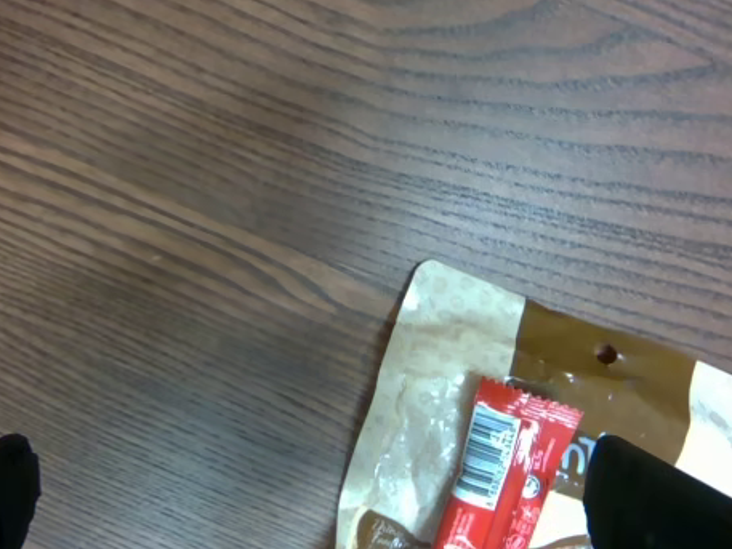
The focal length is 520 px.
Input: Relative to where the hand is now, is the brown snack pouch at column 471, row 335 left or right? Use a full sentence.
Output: Aligning the TCP with the brown snack pouch at column 471, row 335 requires a shift to the right.
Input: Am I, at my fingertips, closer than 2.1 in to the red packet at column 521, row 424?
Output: No
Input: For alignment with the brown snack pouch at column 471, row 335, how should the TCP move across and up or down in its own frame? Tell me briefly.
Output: You'd move 62 mm to the right and 31 mm down.
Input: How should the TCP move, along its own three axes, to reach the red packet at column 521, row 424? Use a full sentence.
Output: The gripper should go 72 mm to the right, 46 mm down and 63 mm forward.
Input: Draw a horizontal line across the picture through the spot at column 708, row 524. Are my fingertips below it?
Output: No.
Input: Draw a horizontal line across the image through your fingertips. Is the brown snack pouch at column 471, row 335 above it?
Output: Yes.
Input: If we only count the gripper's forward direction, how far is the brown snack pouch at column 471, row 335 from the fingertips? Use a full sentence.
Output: Along where the gripper points, the separation between its tips and the brown snack pouch at column 471, row 335 is 94 mm.
